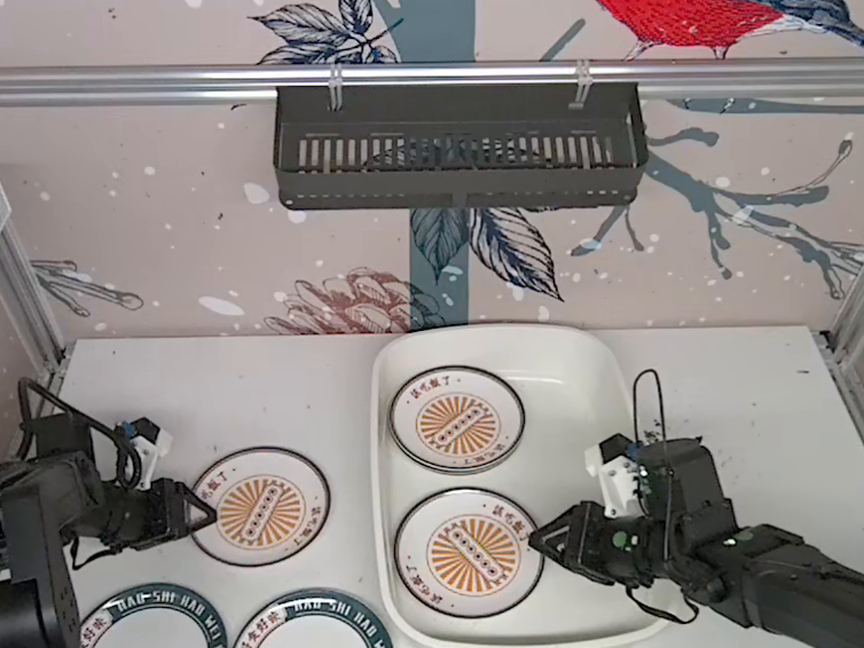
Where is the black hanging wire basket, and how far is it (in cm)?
(334, 148), 95.6 cm
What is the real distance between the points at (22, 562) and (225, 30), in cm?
64.3
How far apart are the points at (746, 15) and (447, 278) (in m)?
0.492
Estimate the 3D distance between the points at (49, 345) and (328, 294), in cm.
42.7
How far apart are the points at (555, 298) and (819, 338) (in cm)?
40.3
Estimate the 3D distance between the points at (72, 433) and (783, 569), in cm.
68.7
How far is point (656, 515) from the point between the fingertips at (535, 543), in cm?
18.3
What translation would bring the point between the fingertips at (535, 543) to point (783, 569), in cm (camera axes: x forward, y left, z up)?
-27.2, -14.3, 2.2
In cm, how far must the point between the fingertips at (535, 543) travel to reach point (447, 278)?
46.5
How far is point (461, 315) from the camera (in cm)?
124.6
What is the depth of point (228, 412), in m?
1.151
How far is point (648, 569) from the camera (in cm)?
76.8
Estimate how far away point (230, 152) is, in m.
1.025
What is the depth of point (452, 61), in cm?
96.8
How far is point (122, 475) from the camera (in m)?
0.921
